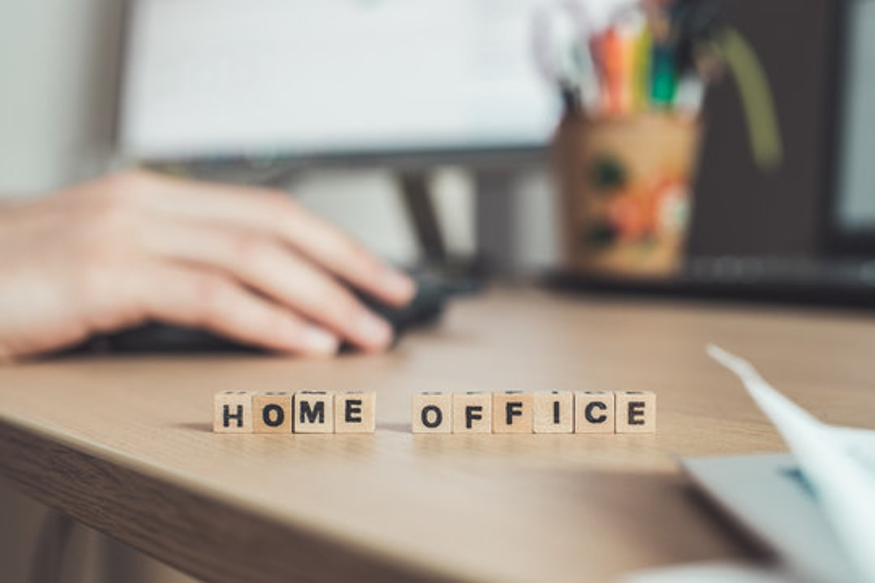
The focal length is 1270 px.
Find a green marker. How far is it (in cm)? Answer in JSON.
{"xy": [663, 76], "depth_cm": 78.2}
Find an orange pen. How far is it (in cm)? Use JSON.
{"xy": [614, 72], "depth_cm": 79.2}
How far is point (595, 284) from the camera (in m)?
0.770
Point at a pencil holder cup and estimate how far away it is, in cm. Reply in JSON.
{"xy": [626, 193], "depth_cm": 77.6}
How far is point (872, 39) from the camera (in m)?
0.837
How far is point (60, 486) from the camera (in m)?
0.426
